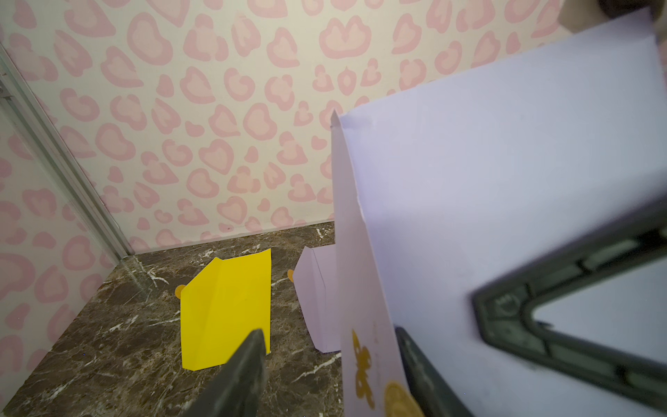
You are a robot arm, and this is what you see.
If the hand keeps moving straight where it points, how far until the fingertips are level with the lilac envelope at (316, 285)?
=> 27.1 centimeters
Where is the lilac envelope at (316, 285) left-right relative to the gripper fingers, and how far?
=> left by 1.9 centimeters
